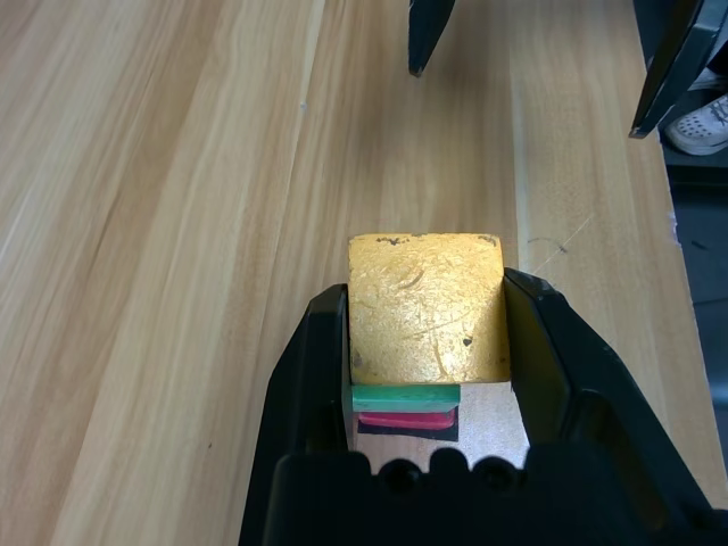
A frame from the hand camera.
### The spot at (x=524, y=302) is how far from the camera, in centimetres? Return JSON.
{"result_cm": 9.7}

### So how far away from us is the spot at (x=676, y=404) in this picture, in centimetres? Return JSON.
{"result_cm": 22.0}

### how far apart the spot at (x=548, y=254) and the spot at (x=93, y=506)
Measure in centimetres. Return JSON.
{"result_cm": 26.9}

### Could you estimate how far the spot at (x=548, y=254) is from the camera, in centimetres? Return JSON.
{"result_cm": 25.4}

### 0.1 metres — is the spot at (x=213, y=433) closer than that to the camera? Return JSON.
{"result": false}

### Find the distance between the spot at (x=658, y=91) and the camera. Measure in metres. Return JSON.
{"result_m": 0.136}

